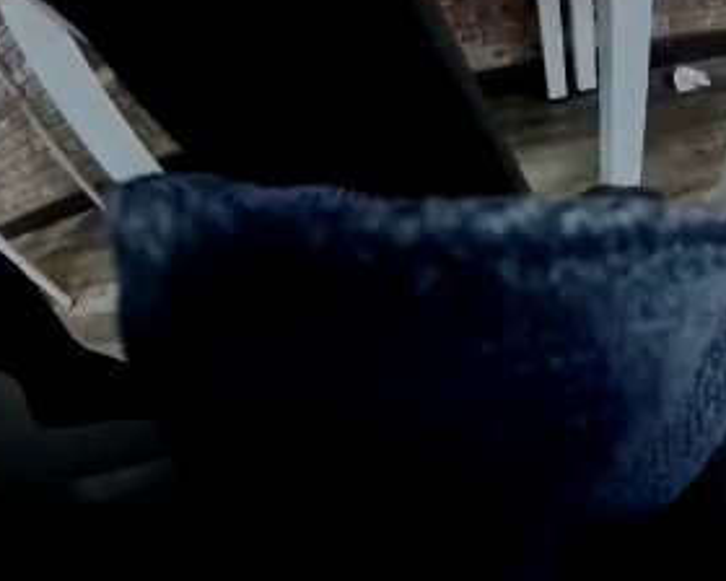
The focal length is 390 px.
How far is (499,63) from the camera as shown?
0.896m

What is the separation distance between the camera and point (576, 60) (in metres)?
0.769

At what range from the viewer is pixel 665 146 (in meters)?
0.642

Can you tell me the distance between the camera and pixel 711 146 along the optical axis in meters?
0.580

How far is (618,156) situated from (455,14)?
25.28 inches

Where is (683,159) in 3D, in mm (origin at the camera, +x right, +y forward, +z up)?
(661, 605, 251)

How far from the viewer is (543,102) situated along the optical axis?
0.884 m

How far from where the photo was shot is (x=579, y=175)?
71.6cm

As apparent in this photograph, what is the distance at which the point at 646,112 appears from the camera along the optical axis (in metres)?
0.707

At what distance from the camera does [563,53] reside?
2.554ft

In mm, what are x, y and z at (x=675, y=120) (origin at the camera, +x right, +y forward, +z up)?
(716, 658, 379)

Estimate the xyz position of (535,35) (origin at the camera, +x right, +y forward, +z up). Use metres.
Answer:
(0.399, 0.799, 0.654)

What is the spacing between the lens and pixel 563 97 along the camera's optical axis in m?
0.862
